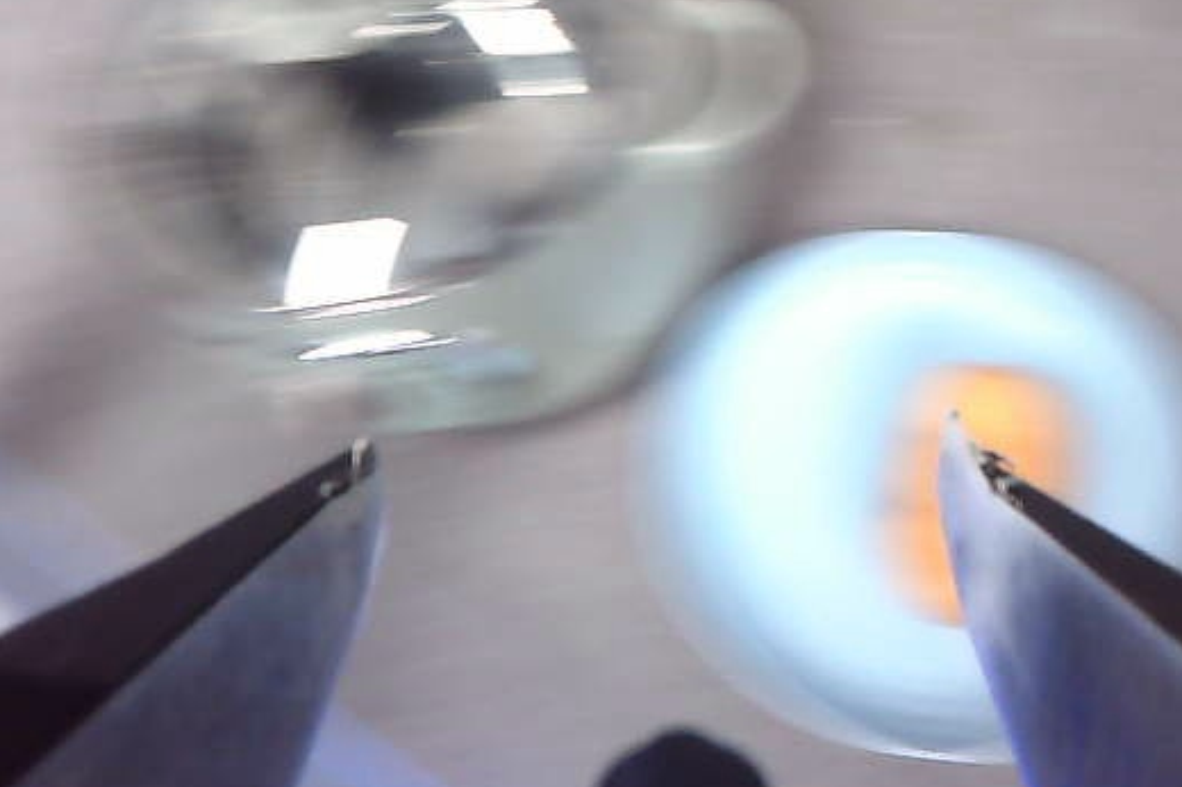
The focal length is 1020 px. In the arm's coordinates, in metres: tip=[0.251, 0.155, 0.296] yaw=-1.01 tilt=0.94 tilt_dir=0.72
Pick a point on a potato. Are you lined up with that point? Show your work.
Potato: at (1026, 421)
Going straight down, the gripper lands at: (821, 745)
Error right in the picture ≈ 0.080 m
Error up in the picture ≈ 0.092 m
Picture right, in the arm's axes = (cos(yaw), sin(yaw)) = (cos(-1.01), sin(-1.01)) = (0.532, -0.847)
Picture up, in the arm's axes = (-sin(yaw), cos(yaw)) = (0.847, 0.532)
Move = error right × picture right + error up × picture up = 0.080 × (0.532, -0.847) + 0.092 × (0.847, 0.532) = (0.120, -0.019) m
Goal = tip + move = (0.251, 0.155) + (0.120, -0.019) = (0.371, 0.136) m
Length of the move = √(0.120² + (-0.019)²) = 0.121 m
Lined up (within 0.02 m)? 0.121 ≥ 0.02, so no
